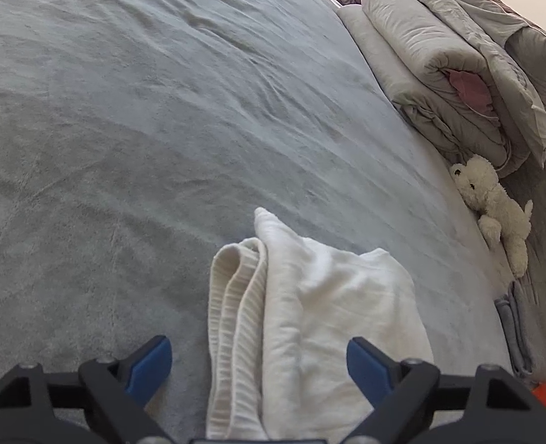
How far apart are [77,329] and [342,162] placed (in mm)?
323

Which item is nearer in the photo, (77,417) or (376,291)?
(77,417)

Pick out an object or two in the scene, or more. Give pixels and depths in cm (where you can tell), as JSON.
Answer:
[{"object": "grey bed cover", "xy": [73, 114], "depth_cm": 18.1}, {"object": "white garment", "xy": [334, 304]}, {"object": "white plush toy", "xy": [496, 209], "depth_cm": 70.3}, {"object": "small folded grey cloth", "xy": [515, 328], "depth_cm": 51.8}]

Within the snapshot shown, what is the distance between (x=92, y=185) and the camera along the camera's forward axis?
169 mm

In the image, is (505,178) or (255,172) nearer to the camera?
(255,172)

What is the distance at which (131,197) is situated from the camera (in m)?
0.18

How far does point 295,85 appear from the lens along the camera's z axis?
16.48 inches

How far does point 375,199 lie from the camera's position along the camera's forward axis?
399 mm

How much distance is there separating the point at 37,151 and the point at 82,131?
32 mm

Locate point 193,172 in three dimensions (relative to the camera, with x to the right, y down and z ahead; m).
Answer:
(-0.051, -0.032, 0.223)

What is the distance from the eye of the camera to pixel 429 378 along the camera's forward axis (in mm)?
83

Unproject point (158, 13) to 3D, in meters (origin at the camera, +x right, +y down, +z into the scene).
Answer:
(-0.116, -0.223, 0.314)

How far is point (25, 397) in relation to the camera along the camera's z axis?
0.07 metres

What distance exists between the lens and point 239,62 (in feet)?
1.16

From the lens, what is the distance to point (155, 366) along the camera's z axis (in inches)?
4.35

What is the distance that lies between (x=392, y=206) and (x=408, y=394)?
0.37 m

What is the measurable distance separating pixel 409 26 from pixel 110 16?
29.74 inches

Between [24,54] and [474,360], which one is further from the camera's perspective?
[474,360]
